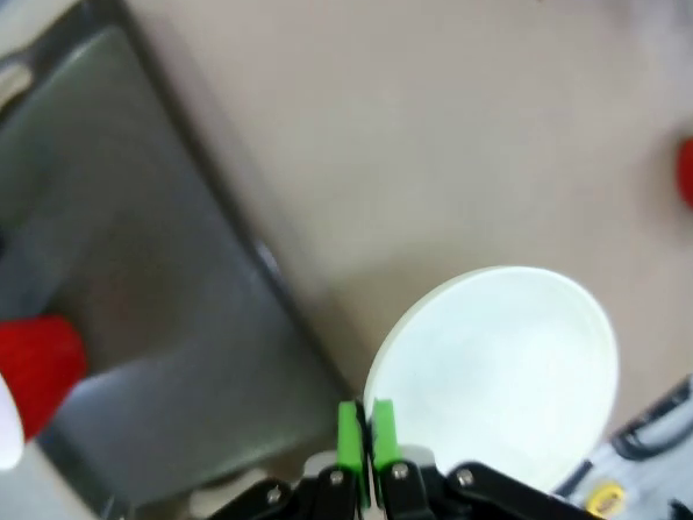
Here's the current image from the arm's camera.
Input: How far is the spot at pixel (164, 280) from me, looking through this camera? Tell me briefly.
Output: Maybe 0.259m.
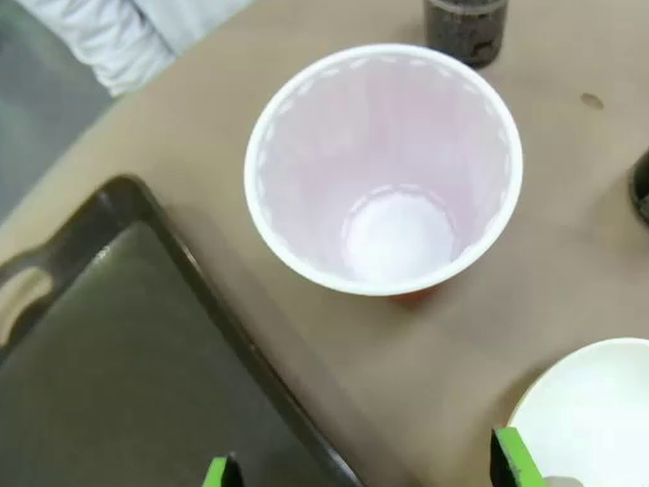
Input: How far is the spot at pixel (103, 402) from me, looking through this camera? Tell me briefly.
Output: Maybe 0.238m.
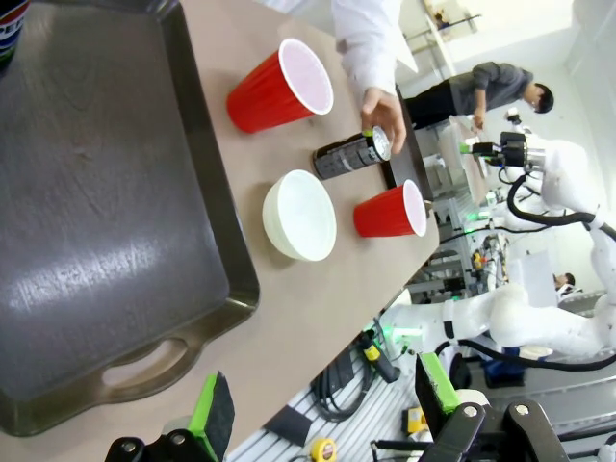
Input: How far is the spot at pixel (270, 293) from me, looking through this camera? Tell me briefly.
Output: Maybe 0.422m.
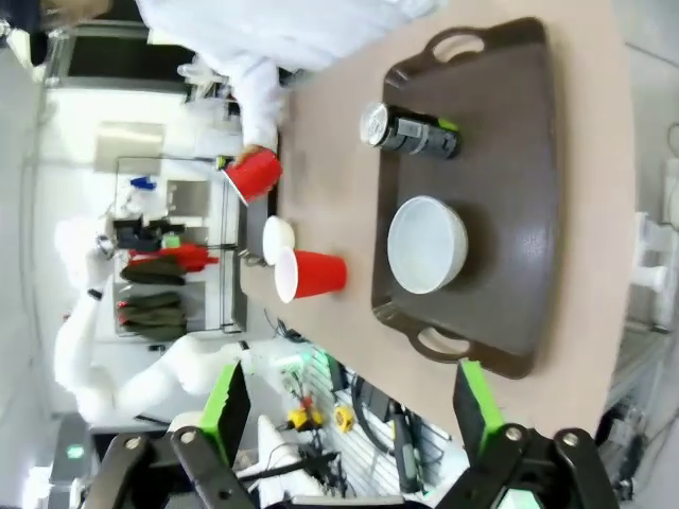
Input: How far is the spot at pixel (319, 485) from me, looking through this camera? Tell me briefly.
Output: Maybe 1.032m.
